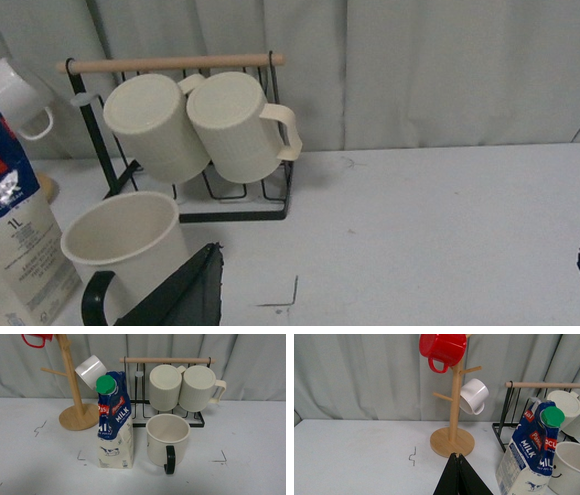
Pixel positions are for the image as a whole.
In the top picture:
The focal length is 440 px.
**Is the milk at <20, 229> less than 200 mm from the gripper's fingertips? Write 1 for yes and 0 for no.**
0

